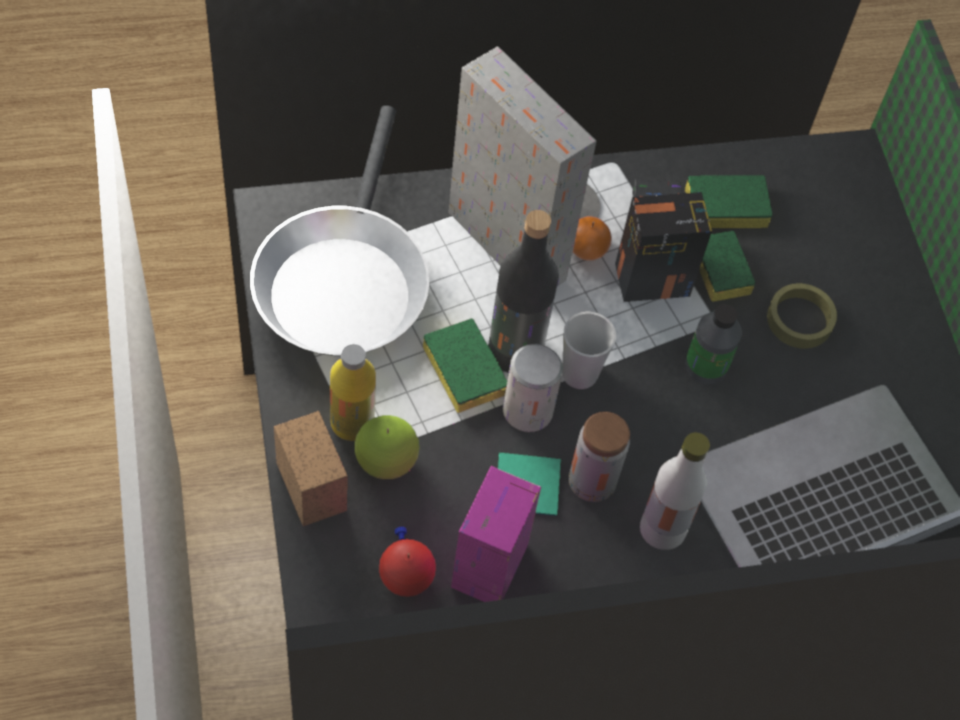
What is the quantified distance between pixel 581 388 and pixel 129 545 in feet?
2.224

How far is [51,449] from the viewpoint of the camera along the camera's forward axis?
9.910 feet

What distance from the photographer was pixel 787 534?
6.793ft

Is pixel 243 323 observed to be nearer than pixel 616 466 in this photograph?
No

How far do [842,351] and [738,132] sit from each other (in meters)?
0.623

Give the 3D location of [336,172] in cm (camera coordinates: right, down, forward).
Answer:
(-23.4, -30.5, 263.3)

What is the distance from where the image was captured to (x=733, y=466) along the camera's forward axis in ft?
6.945

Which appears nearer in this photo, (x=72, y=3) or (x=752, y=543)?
(x=752, y=543)

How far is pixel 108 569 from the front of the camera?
2.906m

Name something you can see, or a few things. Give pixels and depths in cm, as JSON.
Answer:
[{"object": "jar", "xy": [599, 456], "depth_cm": 198.5}]

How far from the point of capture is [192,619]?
9.240 ft

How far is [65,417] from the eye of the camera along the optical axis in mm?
3057

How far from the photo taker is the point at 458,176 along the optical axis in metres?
2.218

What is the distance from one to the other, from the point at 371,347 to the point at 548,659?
0.731m

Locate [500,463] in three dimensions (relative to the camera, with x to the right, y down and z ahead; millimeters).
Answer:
(27, 135, 2102)

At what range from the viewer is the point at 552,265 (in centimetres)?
201.7

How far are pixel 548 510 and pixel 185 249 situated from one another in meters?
1.443

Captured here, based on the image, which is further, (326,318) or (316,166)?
(316,166)
